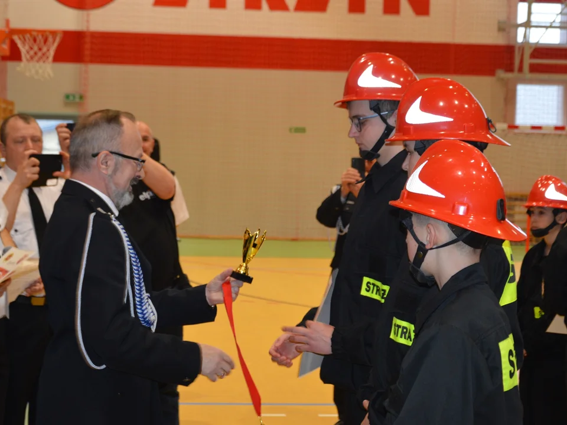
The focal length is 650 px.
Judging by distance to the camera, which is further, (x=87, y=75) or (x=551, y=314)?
(x=87, y=75)

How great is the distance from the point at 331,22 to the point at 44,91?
7.05 metres

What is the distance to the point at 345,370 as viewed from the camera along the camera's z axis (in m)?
2.84

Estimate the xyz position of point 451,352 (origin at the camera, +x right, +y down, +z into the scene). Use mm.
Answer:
(447, 371, 1713)

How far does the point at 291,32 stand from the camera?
15523 millimetres

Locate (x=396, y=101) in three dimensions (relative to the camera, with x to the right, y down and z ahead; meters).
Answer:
(0.53, -0.52, 3.04)

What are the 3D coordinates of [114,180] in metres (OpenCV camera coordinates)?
(-0.70, -0.13, 2.69)

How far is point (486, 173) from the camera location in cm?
201

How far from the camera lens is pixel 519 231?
2.07 m

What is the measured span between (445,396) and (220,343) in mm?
5811

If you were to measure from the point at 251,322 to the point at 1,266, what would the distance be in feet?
17.7

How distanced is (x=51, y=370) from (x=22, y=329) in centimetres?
180

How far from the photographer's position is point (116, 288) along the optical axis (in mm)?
2356

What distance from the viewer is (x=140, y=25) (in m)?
15.4

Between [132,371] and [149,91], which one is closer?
[132,371]

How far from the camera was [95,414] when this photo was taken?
2.44m

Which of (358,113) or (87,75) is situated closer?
(358,113)

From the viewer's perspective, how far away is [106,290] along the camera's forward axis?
7.67ft

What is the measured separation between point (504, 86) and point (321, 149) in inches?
187

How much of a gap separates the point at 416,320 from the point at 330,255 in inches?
469

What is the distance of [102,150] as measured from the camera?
8.70 feet

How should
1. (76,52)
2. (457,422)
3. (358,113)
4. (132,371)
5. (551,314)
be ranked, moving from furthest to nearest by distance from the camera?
(76,52) → (551,314) → (358,113) → (132,371) → (457,422)

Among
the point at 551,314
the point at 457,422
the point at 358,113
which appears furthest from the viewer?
the point at 551,314
